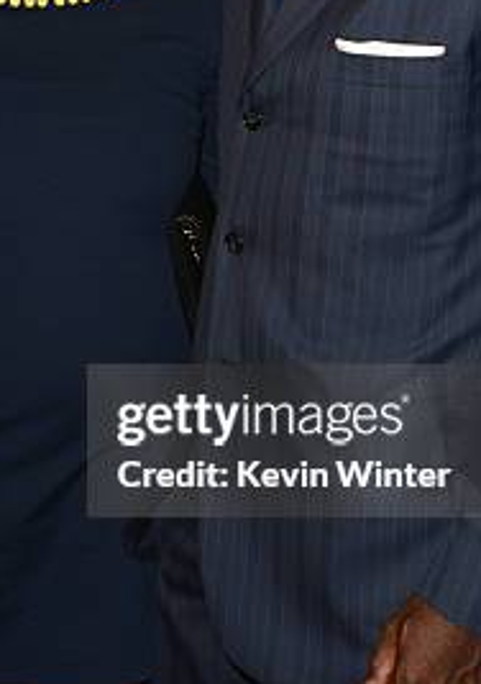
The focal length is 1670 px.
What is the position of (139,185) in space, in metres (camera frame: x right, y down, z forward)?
(-0.12, -0.19, 1.98)

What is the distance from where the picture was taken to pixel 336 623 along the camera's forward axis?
173cm

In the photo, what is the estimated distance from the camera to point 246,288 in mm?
1730

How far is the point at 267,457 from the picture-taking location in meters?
1.78

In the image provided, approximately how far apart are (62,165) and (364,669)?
67 centimetres

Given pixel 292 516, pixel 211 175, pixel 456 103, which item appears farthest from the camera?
pixel 211 175

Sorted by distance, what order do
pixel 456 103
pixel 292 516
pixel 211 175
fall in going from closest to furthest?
pixel 456 103 < pixel 292 516 < pixel 211 175

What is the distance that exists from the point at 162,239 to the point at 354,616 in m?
0.54

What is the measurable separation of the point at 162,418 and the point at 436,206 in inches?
25.1

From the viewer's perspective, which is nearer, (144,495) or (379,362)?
(379,362)

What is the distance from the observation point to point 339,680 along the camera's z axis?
1.74m

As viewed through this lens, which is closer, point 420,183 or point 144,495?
point 420,183

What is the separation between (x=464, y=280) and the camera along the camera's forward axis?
1.57 m

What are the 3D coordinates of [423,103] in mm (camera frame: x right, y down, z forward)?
(166, -215, 1506)

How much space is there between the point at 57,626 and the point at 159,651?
0.18 meters

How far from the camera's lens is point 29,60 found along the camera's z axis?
1.96 m

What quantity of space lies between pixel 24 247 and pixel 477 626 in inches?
28.6

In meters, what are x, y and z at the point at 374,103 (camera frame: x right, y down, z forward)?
(0.12, -0.22, 1.53)

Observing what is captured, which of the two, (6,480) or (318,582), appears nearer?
(318,582)

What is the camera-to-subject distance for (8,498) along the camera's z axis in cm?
208

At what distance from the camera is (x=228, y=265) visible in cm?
175

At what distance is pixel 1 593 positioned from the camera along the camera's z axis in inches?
83.9

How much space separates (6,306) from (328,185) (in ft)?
1.80
